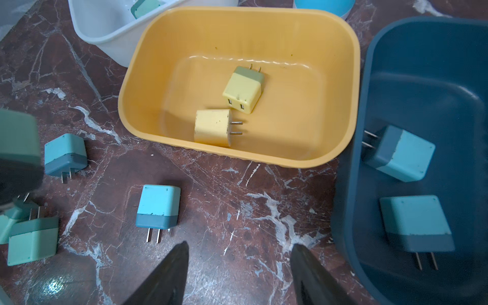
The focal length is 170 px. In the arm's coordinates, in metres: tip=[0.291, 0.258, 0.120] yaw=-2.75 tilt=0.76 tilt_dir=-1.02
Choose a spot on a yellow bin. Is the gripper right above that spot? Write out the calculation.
Yellow bin: at (126, 106)
Where the gripper would land: (253, 227)
Gap right in the image ≈ -0.135 m
Gap up in the image ≈ 0.123 m
Image right, in the arm's axes = (cos(yaw), sin(yaw)) = (cos(-2.75), sin(-2.75)) = (-0.924, -0.382)
Image up, in the arm's axes = (-sin(yaw), cos(yaw)) = (0.382, -0.924)
Move = gap right × image right + gap up × image up = -0.135 × (-0.924, -0.382) + 0.123 × (0.382, -0.924) = (0.172, -0.062) m
Target = tip + move = (0.291, 0.258) + (0.172, -0.062) = (0.463, 0.196) m
Length of the move = √(0.172² + (-0.062)²) = 0.183 m
Lined up (within 0.02 m)? 0.183 ≥ 0.02, so no
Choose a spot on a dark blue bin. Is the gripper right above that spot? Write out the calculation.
Dark blue bin: at (351, 184)
Where the gripper would land: (253, 227)
Gap right in the image ≈ 0.085 m
Gap up in the image ≈ 0.038 m
Image right, in the arm's axes = (cos(yaw), sin(yaw)) = (cos(-2.75), sin(-2.75)) = (-0.924, -0.382)
Image up, in the arm's axes = (-sin(yaw), cos(yaw)) = (0.382, -0.924)
Move = gap right × image right + gap up × image up = 0.085 × (-0.924, -0.382) + 0.038 × (0.382, -0.924) = (-0.064, -0.068) m
Target = tip + move = (0.291, 0.258) + (-0.064, -0.068) = (0.227, 0.190) m
Length of the move = √((-0.064)² + (-0.068)²) = 0.093 m
Lined up (within 0.02 m)? 0.093 ≥ 0.02, so no
